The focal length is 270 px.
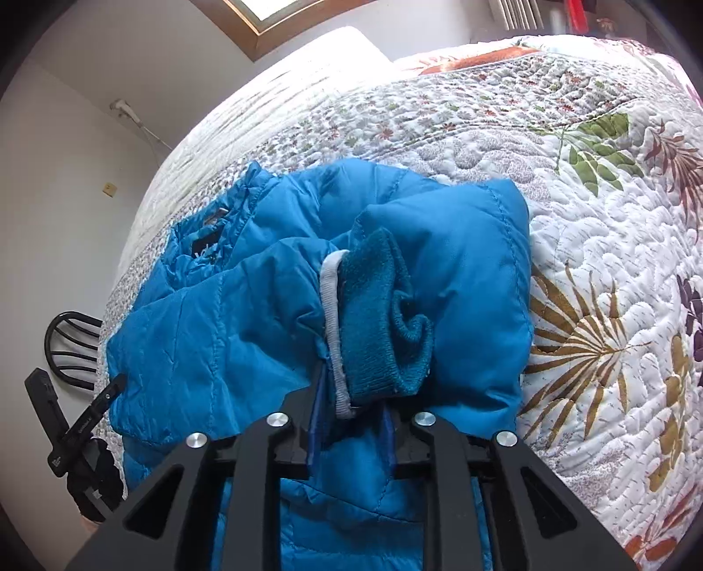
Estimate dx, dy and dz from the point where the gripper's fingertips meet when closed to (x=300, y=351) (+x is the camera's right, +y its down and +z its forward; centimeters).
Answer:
(-2.7, -1.0, 0.4)

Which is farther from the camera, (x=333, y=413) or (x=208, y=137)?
(x=208, y=137)

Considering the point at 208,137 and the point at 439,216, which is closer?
the point at 439,216

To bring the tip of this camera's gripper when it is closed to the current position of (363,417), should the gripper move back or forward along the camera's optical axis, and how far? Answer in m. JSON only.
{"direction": "back", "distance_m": 0.023}

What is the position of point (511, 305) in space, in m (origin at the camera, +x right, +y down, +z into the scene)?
(0.057, 0.002, 0.084)

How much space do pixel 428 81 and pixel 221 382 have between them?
36.1 cm

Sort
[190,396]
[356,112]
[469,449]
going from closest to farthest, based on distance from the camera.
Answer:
[469,449] → [190,396] → [356,112]

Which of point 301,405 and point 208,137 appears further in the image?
point 208,137

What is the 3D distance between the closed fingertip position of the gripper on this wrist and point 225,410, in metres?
0.08

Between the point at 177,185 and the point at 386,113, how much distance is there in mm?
559

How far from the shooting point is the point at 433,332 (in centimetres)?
9.3

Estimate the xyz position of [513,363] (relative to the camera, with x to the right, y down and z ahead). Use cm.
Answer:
(5.6, 2.2, 8.0)

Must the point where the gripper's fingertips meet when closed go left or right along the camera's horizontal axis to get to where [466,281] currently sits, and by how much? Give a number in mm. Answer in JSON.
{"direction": "right", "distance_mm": 40}

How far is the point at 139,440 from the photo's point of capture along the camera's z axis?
7.03 inches

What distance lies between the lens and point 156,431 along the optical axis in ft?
0.55

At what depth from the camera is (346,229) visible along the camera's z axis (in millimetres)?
167

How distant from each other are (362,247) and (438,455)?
0.271 ft

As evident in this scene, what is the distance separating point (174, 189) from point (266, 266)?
0.58 meters

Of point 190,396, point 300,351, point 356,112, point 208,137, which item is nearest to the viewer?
point 300,351

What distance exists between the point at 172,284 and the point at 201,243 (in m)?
0.06

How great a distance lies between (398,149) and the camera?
0.643 feet

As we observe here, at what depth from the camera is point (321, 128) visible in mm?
258

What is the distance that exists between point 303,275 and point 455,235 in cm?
7.5

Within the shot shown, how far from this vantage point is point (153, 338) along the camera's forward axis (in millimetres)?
203

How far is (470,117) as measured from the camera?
17.7cm

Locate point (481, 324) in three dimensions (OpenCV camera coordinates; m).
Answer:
(0.045, 0.009, 0.085)

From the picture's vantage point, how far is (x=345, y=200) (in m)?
0.17
